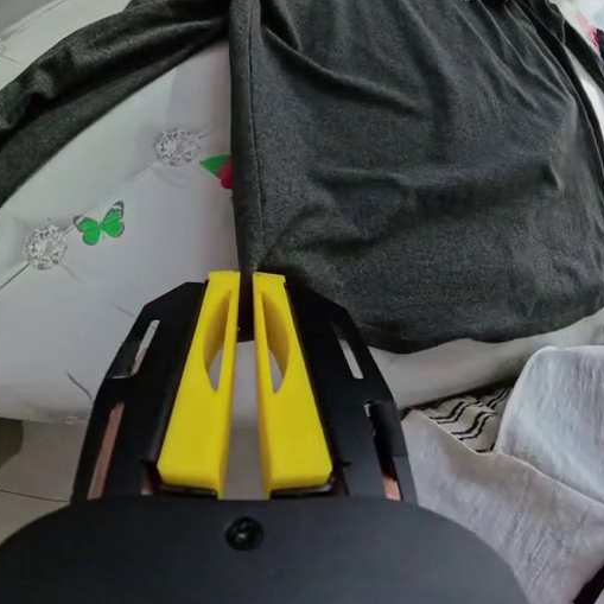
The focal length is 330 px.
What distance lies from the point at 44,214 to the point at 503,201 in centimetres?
40.8

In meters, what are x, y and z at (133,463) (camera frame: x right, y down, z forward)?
(-0.034, 0.035, 0.060)

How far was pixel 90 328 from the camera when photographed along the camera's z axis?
202 mm

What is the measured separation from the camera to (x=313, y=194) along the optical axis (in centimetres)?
23.5

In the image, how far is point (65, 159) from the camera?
7.92 inches

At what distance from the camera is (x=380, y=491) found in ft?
0.206

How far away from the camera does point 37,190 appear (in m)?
0.195

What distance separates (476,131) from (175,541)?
0.375 meters

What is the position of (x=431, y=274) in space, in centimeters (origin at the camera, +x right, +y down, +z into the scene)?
(10.6, -2.1, 26.3)

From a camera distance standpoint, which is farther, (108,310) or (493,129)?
(493,129)

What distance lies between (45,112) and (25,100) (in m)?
0.021

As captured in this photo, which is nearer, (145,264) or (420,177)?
(145,264)

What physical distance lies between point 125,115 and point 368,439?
0.903 feet

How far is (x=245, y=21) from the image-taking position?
209mm

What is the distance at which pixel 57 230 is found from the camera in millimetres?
198

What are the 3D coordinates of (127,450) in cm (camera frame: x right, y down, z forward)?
(-3.6, 3.3, 6.2)

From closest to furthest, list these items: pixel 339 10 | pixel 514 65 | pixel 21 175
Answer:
pixel 21 175 → pixel 339 10 → pixel 514 65

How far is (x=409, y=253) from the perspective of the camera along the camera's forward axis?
0.261m

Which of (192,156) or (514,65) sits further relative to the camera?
(514,65)

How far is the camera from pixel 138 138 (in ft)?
0.713

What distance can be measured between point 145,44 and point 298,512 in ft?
1.045

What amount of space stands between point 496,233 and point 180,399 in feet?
1.023

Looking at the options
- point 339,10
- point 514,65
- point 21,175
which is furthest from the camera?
point 514,65
